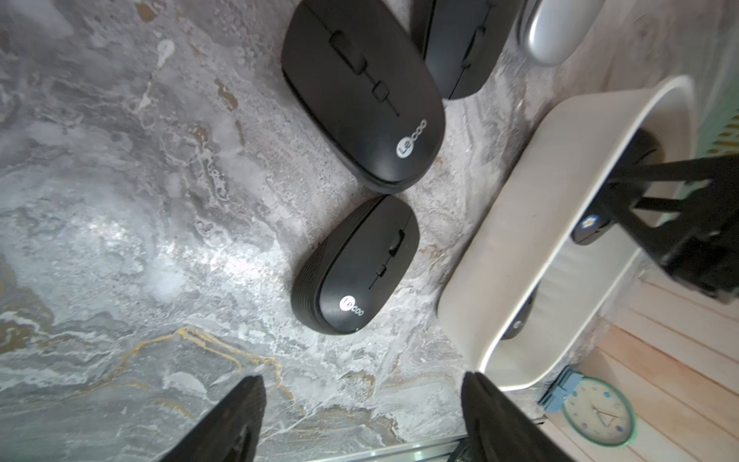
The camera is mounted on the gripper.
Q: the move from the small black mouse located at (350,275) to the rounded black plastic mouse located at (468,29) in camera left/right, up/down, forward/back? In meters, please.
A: right by 0.059 metres, then up by 0.116 metres, then back by 0.021 metres
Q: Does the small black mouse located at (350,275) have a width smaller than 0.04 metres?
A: nope
